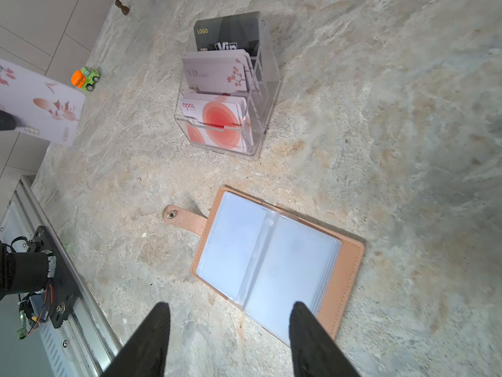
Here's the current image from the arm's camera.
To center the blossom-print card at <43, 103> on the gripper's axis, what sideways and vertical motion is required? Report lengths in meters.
Left by 0.139 m; up by 0.053 m
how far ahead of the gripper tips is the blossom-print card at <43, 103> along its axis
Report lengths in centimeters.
12.0 cm
